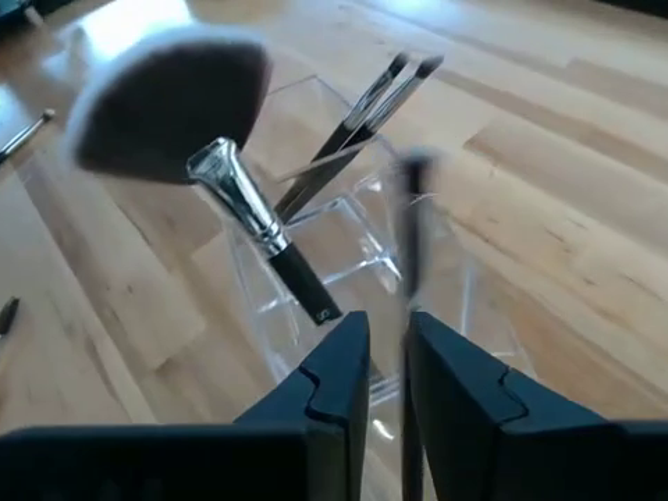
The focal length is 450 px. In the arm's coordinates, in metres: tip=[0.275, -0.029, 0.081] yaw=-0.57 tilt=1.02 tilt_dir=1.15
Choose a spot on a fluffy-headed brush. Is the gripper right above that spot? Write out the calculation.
Fluffy-headed brush: at (170, 103)
Going straight down, the gripper lands at: (434, 434)
Error right in the image: about -0.067 m
Error up in the image: about 0.076 m
Image right, in the arm's axes = (cos(yaw), sin(yaw)) = (cos(-0.57), sin(-0.57)) = (0.842, -0.540)
Image up, in the arm's axes = (-sin(yaw), cos(yaw)) = (0.540, 0.842)
Move = error right * image right + error up * image up = -0.067 * (0.842, -0.540) + 0.076 * (0.540, 0.842) = (-0.015, 0.100) m
Target = tip + move = (0.275, -0.029) + (-0.015, 0.100) = (0.260, 0.071) m
Distance to move = sqrt((-0.015)^2 + 0.100^2) = 0.101 m
Lined up (within 0.02 m)? 0.101 >= 0.02, so no
